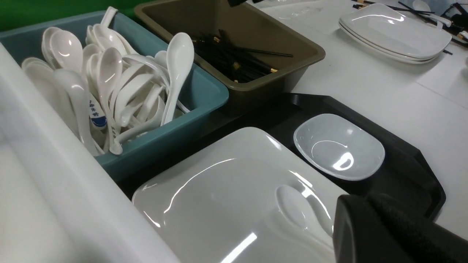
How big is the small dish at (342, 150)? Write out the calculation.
Physical span ~ 12.8 cm
Edge pixels: (301, 124), (375, 171)
Apparent span = sqrt((375 - 301)**2 + (171 - 124)**2) = 88 px
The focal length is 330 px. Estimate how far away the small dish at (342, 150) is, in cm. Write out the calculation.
Depth = focal length * physical span / apparent span = 330 * 12.8 / 88 = 48.0 cm
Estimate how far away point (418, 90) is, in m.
0.711
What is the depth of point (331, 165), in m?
0.490
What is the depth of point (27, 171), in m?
0.411
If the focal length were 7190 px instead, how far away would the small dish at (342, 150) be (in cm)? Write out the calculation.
Depth = focal length * physical span / apparent span = 7190 * 12.8 / 88 = 1045.8 cm
